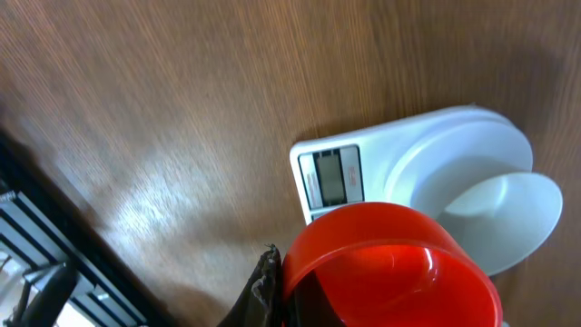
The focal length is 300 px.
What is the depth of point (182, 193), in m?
0.290
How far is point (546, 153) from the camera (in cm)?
32.1
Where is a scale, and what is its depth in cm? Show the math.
Position in the image: (408, 162)
Opposite edges: (300, 195), (528, 143)
Span in pixels = √((528 - 300)² + (195 - 143)²) = 234 px
Real span ≈ 21.0 cm
Distance = focal length · real span / span in pixels = 300 · 21.0 / 234 = 26.9 cm
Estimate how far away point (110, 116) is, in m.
0.243
